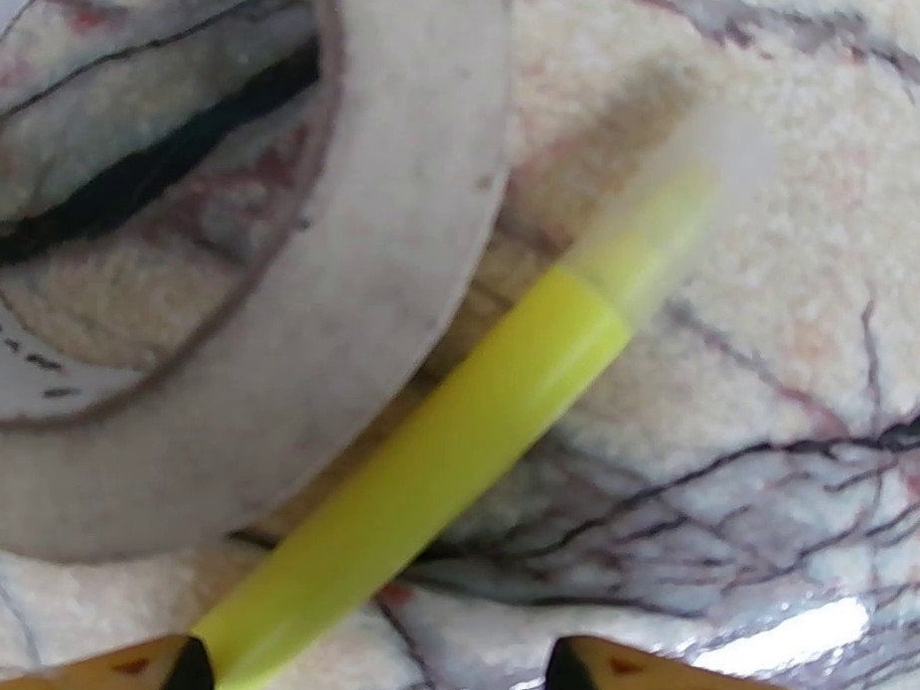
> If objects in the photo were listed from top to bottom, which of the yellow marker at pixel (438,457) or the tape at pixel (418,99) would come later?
the yellow marker
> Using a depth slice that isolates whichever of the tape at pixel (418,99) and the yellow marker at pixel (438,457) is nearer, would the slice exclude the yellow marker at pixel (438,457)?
yes
